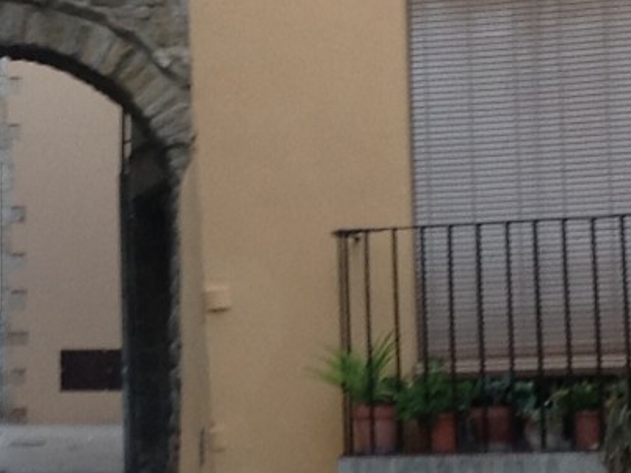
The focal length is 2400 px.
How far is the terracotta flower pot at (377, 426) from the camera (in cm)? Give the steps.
Endpoints: (375, 404), (375, 455)
Actual size ≈ 15.8 cm
Size in pixels = 455 - 404 = 51 px
Distance = focal length × actual size / size in pixels = 2400 × 15.8 / 51 = 743.5 cm
